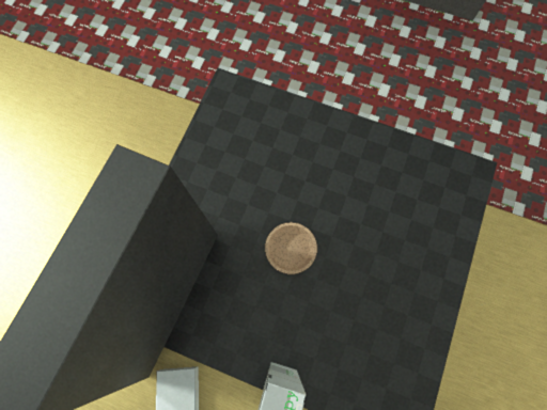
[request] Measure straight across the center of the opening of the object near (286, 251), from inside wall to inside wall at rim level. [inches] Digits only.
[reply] 2.4
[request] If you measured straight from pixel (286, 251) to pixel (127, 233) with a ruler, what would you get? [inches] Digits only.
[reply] 10.9
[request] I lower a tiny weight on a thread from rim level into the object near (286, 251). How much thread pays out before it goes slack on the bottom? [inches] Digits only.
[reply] 0.5
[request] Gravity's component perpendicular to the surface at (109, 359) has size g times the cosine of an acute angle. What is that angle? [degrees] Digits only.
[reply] 90
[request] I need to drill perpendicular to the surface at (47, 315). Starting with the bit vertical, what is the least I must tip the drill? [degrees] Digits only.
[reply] 0
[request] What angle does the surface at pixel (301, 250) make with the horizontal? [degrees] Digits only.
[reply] 0
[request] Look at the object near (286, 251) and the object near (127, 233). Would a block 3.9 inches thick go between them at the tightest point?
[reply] No.
